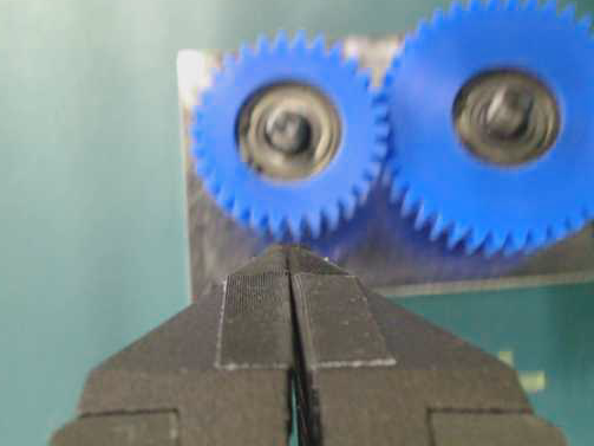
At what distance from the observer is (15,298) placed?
0.312m

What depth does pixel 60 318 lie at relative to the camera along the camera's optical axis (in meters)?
0.309

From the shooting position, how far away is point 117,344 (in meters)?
0.306

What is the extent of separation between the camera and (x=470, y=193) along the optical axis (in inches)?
9.62

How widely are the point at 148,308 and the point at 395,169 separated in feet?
0.394

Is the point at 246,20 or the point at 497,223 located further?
the point at 246,20

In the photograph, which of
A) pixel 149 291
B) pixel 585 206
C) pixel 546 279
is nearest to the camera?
pixel 585 206

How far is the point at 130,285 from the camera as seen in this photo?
0.310m

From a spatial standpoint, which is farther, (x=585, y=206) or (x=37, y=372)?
(x=37, y=372)

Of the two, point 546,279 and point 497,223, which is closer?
point 497,223

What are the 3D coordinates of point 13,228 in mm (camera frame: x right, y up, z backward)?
(-119, -2, -318)

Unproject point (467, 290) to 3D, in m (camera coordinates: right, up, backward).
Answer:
(0.066, -0.026, -0.300)

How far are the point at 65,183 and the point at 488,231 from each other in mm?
176

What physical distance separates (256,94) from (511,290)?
0.419ft

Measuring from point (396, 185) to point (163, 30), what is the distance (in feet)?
0.460

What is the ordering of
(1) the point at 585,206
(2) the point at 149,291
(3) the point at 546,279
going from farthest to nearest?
(2) the point at 149,291 > (3) the point at 546,279 > (1) the point at 585,206

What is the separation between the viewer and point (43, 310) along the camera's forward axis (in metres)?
0.311

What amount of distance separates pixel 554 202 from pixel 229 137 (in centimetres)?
10.3

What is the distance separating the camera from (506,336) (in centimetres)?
29.5

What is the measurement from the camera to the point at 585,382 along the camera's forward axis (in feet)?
0.952

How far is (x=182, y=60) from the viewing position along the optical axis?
1.001ft

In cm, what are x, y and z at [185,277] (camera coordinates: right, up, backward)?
(-4.5, -2.2, -30.9)
